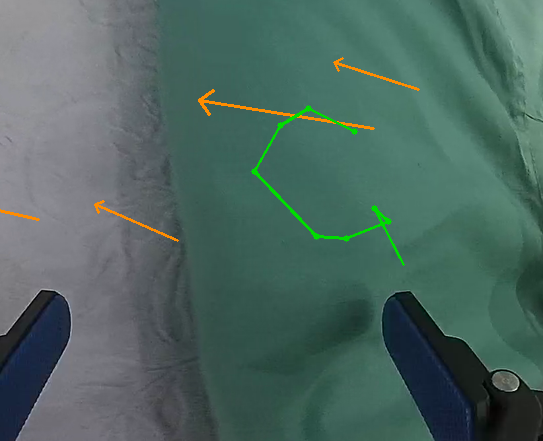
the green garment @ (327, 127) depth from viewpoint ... 0.131 metres.
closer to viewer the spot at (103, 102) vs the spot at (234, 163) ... The spot at (234, 163).
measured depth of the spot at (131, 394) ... 0.141 metres.
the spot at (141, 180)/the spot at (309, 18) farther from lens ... The spot at (141, 180).
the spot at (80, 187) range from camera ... 0.144 metres.
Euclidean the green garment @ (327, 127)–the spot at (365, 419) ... 0.104 metres.
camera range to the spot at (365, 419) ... 0.132 metres.
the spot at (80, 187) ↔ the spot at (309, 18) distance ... 0.108 metres.
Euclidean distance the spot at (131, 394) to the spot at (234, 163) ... 0.097 metres.
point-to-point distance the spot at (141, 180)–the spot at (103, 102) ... 0.037 metres.
